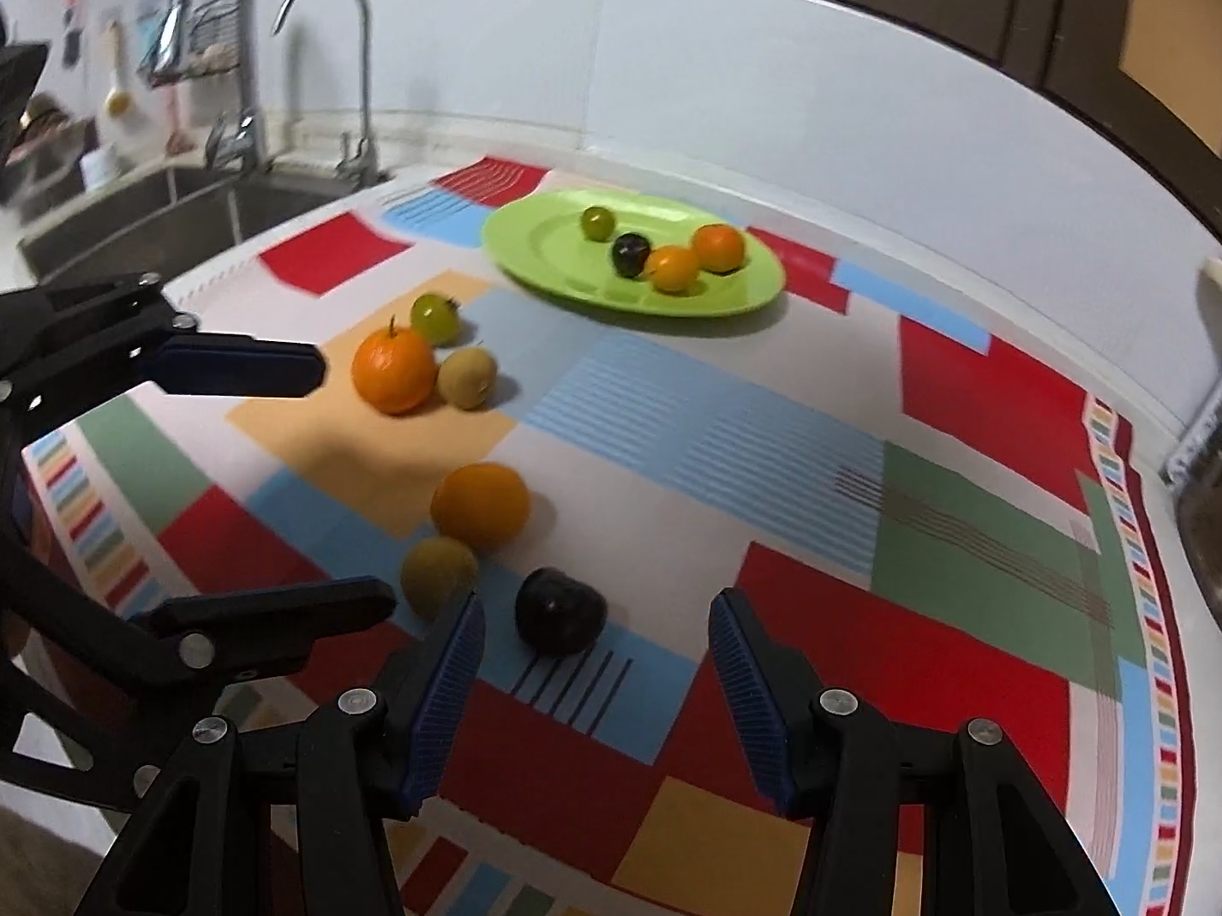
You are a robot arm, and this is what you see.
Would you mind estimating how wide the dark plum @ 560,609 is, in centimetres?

Maybe 3 centimetres.

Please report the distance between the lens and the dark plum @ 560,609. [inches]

I'd say 6 inches.

